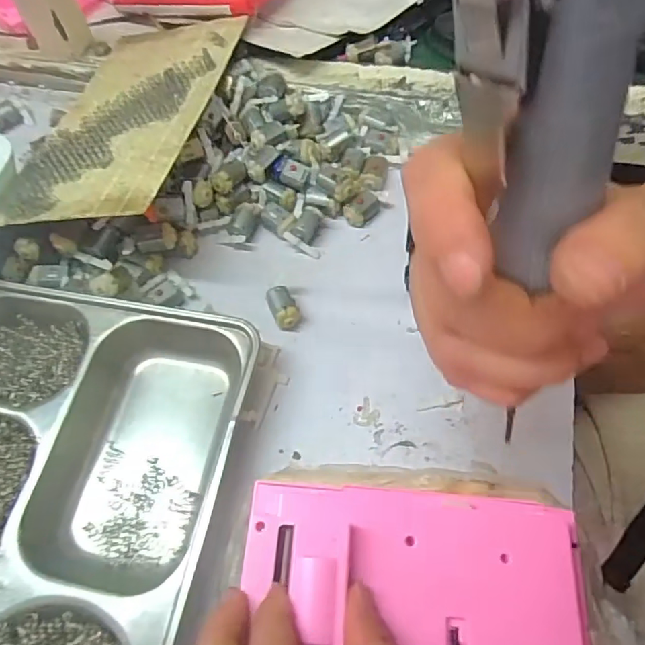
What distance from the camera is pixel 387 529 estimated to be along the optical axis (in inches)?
9.58

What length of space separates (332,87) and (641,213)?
38.2cm

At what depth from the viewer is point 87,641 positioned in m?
0.270

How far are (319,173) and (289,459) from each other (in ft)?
0.691

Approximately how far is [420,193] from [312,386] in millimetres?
229

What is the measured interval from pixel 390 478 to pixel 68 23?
480 mm

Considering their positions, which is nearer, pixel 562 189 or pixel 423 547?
pixel 562 189

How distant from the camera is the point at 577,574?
253 mm

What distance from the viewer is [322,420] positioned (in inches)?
13.56

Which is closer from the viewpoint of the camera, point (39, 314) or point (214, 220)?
point (39, 314)

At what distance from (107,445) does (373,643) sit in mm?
214

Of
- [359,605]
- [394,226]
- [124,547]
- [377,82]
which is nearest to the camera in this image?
[359,605]

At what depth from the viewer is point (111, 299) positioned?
35.3 centimetres

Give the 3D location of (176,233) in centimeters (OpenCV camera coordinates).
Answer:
(-10.8, -6.6, 38.8)

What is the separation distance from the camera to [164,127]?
39.5cm

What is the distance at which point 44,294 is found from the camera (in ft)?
1.188

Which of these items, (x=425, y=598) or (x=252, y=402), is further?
(x=252, y=402)

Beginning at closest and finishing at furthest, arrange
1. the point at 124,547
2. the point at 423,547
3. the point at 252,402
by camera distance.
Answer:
the point at 423,547, the point at 124,547, the point at 252,402

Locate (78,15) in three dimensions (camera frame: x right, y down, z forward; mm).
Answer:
(-219, -276, 473)

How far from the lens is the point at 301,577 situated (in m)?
0.217

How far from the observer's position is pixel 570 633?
242 millimetres

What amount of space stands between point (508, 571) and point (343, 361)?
0.165 m

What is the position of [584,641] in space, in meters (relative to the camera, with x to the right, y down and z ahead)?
(0.120, 0.147, 0.242)
